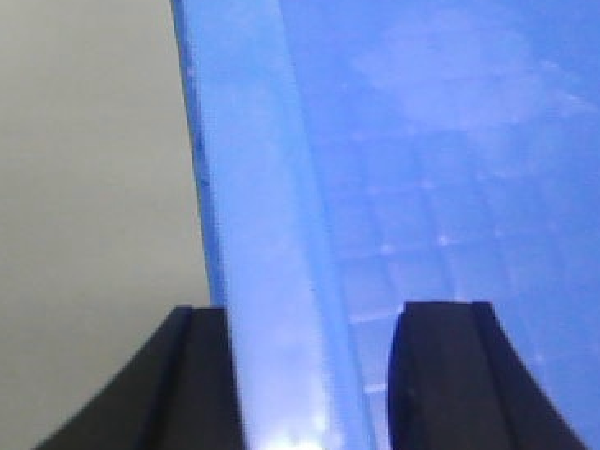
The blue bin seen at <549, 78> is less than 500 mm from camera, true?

Yes.

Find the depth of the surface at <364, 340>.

335 mm.

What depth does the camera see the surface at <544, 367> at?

313 mm.

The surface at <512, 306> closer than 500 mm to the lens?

Yes.

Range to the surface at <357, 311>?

333 mm.

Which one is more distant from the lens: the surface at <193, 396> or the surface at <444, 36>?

The surface at <444, 36>.

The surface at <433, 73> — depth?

298 mm.

